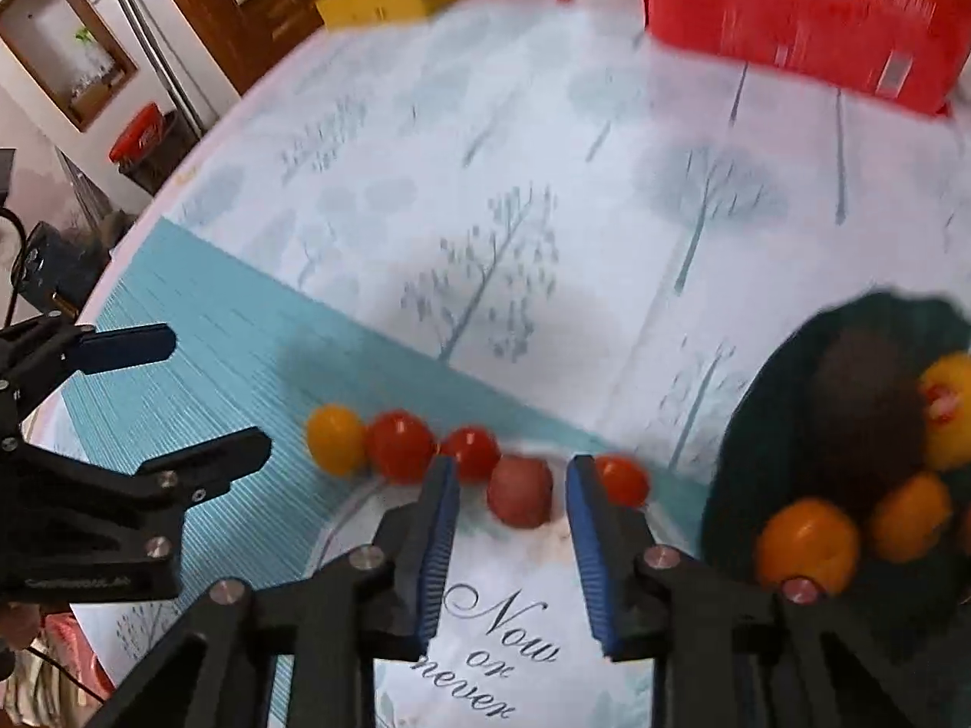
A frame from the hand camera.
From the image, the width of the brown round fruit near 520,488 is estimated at 2.6 centimetres.
